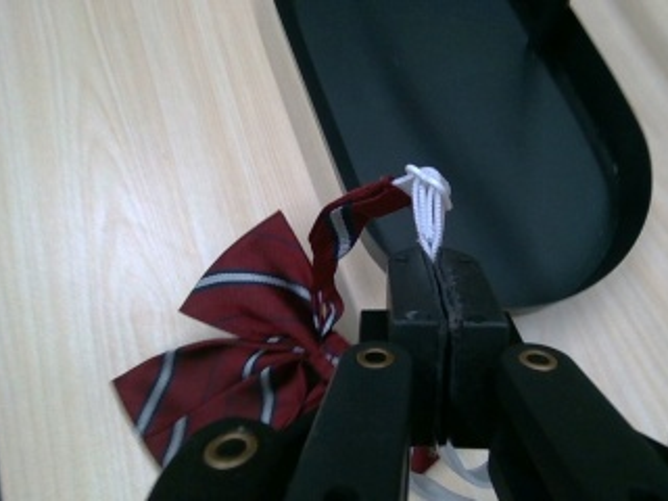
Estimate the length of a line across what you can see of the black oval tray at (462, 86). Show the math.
True span ≈ 15.5 cm
Edge pixels: (341, 179), (613, 77)
Span in the image = sqrt((613 - 341)^2 + (179 - 77)^2) = 290 px
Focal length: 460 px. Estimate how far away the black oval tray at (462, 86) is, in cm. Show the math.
Depth = focal length * true span / span in the image = 460 * 15.5 / 290 = 24.6 cm
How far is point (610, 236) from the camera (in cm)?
24.4
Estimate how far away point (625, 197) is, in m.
0.24
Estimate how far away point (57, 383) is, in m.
0.21
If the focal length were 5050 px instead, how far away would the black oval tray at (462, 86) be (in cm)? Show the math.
Depth = focal length * true span / span in the image = 5050 * 15.5 / 290 = 269.9 cm
